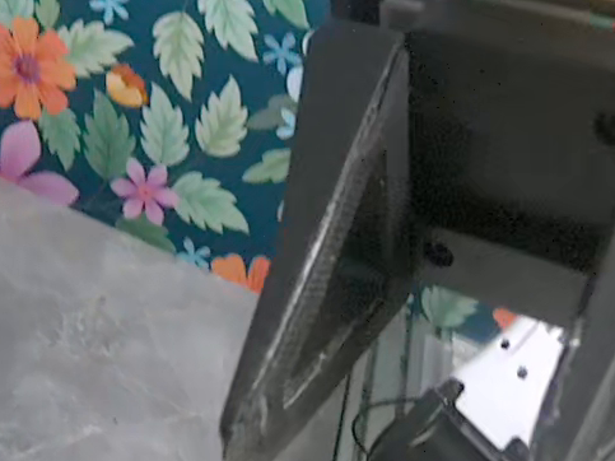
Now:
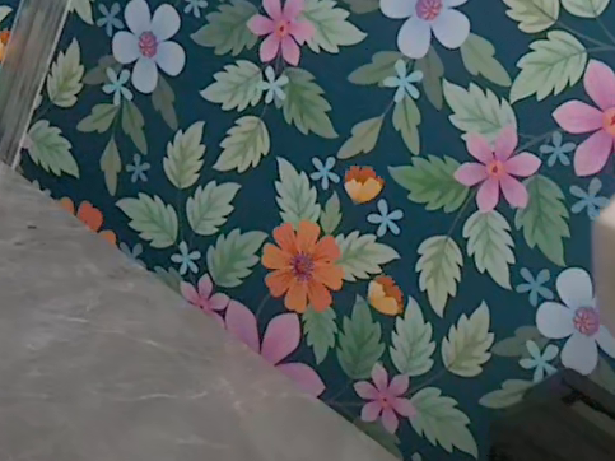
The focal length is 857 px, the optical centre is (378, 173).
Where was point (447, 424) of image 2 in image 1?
[214, 206]
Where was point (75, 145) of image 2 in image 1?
out of view
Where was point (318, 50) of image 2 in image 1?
out of view
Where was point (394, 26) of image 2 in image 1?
out of view
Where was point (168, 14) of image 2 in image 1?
out of view
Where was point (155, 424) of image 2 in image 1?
out of view
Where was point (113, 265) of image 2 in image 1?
out of view
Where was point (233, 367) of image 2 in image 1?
out of view
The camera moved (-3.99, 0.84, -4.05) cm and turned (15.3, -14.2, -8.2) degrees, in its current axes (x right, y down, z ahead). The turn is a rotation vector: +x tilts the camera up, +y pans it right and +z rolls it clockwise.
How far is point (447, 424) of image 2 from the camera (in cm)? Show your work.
Match in image 1: (214, 206)
Lens distortion: small, but non-square pixels can throw off triangulation
Estimated depth ≈ 81.4 cm
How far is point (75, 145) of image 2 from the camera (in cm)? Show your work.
Match in image 1: out of view, so can't triangulate
Estimated depth ≈ 93.0 cm
